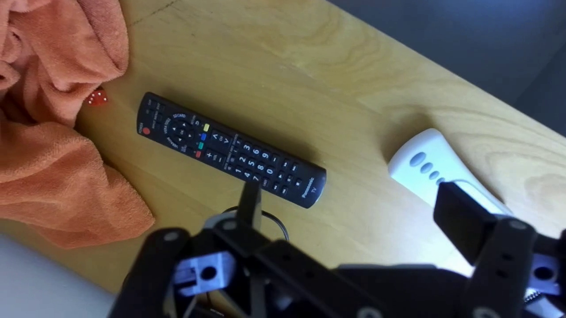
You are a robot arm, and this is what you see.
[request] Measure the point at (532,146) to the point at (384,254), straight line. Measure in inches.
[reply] ~7.3 in
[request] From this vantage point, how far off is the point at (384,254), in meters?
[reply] ~0.379 m
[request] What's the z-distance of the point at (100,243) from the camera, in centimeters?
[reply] ~42.5 cm
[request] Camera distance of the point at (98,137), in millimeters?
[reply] ~396 mm
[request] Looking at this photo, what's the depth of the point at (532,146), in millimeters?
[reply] ~310 mm
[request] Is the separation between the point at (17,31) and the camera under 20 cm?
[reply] no
